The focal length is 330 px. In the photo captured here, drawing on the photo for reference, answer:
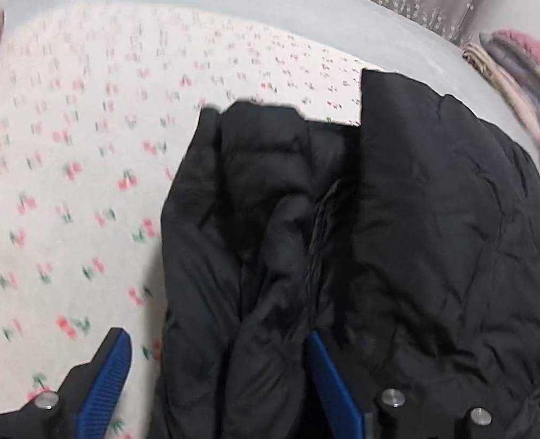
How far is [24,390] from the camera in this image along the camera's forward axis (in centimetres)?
10.8

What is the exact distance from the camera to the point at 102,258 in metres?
0.164

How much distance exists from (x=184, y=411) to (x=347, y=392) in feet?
0.202

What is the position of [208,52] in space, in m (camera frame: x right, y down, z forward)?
(-0.065, -0.195, 0.343)

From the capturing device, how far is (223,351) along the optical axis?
0.118 meters

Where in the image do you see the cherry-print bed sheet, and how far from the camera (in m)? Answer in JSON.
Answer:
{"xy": [17, 236], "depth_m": 0.153}

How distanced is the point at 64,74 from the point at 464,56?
1461mm

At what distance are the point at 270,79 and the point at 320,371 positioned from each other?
0.318 m

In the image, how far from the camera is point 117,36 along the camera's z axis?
1.069 ft

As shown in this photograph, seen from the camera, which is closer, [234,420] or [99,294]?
[234,420]

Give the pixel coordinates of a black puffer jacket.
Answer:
(445, 247)

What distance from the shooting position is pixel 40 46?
283 mm

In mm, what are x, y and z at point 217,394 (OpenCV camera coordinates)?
(-18, 64, 108)

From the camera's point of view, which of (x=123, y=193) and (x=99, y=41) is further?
(x=99, y=41)

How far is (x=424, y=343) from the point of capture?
0.117 metres

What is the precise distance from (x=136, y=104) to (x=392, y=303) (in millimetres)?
245

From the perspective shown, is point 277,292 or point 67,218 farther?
point 67,218

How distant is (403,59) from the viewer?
607 mm

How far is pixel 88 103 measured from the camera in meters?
0.238
